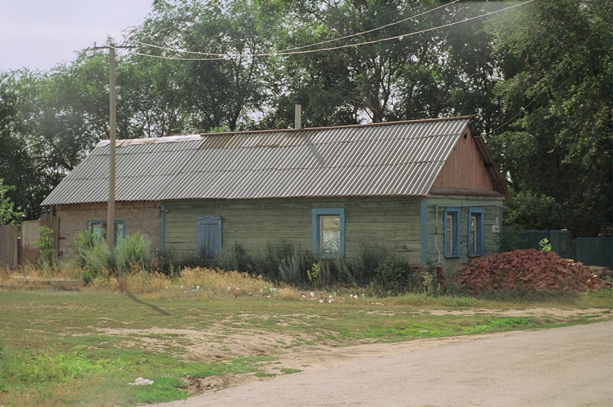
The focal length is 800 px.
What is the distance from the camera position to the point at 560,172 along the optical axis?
120 feet

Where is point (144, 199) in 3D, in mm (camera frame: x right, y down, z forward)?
(-5927, -150, 29359)

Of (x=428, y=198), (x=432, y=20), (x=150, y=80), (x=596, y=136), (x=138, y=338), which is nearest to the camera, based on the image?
(x=138, y=338)

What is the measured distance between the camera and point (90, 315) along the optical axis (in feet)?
55.8

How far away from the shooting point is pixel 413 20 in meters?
44.2

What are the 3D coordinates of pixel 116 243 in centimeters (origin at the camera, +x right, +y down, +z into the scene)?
(-695, 145, 2936)

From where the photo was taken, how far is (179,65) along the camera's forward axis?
52.8m

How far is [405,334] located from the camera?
1497cm

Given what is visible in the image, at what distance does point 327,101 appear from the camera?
45.7 m

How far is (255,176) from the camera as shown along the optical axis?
93.1ft

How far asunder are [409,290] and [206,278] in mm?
6065

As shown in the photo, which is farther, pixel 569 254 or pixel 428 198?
pixel 569 254

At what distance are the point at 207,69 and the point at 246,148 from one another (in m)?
22.6

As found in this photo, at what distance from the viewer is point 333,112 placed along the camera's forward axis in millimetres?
47688

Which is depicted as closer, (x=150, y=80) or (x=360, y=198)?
(x=360, y=198)

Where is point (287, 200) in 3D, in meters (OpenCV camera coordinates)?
(-0.62, -0.11, 26.56)

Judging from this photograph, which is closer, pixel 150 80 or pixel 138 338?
pixel 138 338

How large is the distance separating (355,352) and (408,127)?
16504mm

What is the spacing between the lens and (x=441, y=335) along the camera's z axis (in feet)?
49.0

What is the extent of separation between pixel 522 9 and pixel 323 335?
21.6m

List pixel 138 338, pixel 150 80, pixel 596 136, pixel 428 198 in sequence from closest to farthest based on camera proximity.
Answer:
1. pixel 138 338
2. pixel 428 198
3. pixel 596 136
4. pixel 150 80

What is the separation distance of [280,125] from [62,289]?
2788 centimetres

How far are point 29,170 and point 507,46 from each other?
95.9ft
